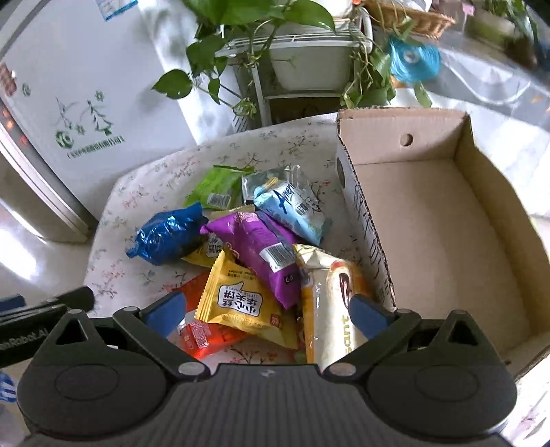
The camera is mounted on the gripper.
Q: Tell me the distance from the viewpoint to the shiny blue bag at pixel (168, 236).
A: Somewhere near 267mm.
Q: how far is it the empty cardboard box at pixel (439, 220) to the spot at (438, 194)
A: Straight line: 40mm.
Q: Could you estimate how far the spot at (110, 420) is from the camera?
A: Close to 33mm.
Q: What's farther from the viewpoint: the spot at (438, 194) or the spot at (393, 335)?
A: The spot at (438, 194) is further away.
Q: 300mm: is the empty cardboard box at pixel (439, 220) farther than that from the camera? True or false?
A: false
